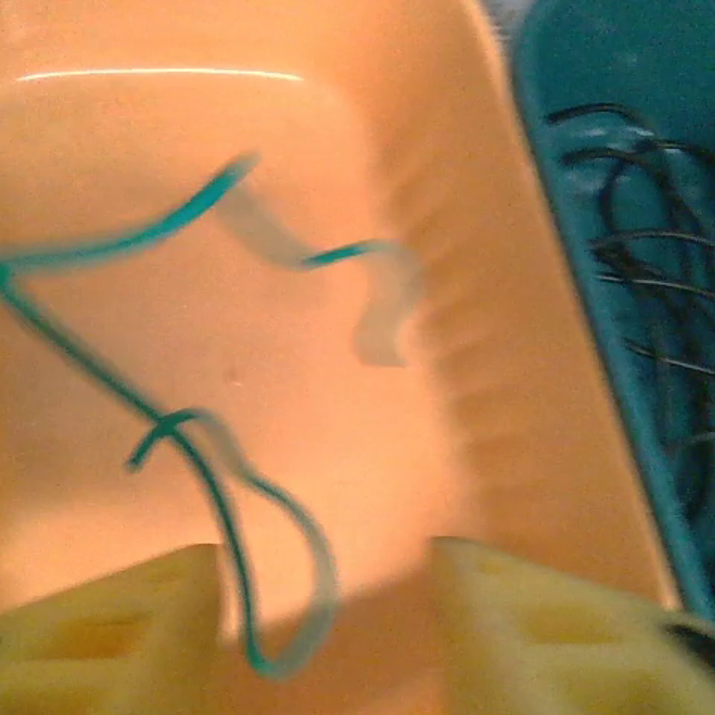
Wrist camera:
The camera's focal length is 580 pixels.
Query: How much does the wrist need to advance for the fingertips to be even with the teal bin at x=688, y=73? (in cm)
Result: 19.1 centimeters
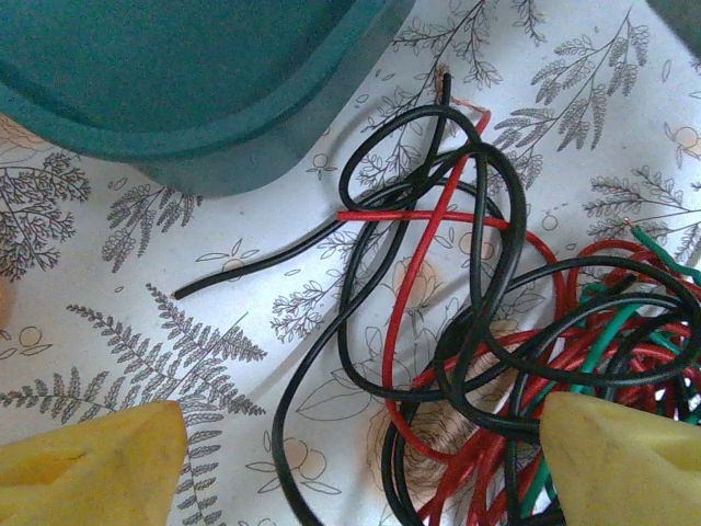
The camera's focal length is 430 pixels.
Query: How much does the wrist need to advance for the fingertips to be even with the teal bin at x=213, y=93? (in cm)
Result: 10.4 centimeters
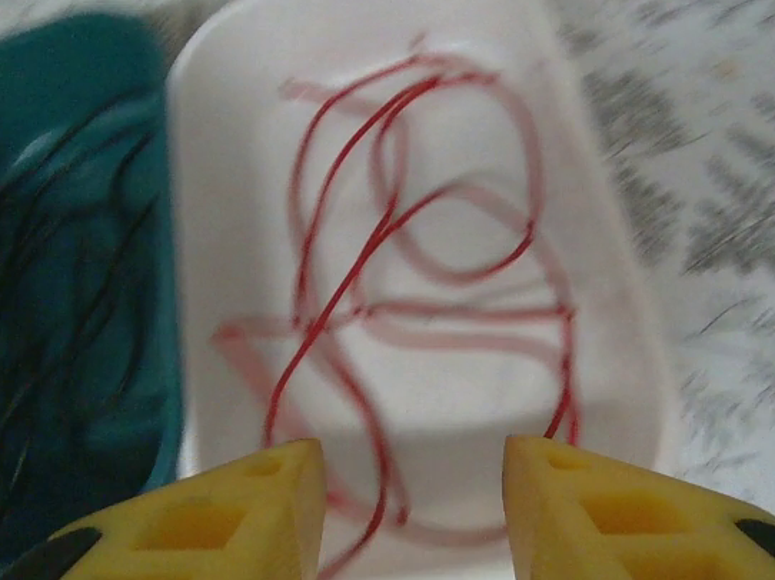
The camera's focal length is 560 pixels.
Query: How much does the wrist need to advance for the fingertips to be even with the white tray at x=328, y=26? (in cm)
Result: 21.7 centimeters
